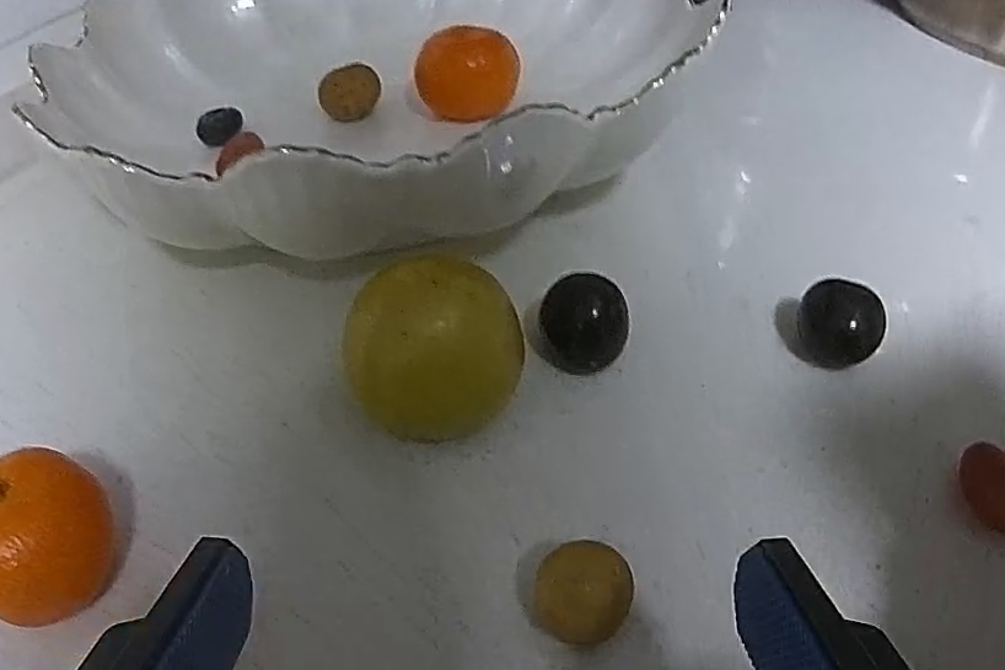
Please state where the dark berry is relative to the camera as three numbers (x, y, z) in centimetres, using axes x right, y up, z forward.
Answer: (-11.7, 9.5, 30.3)
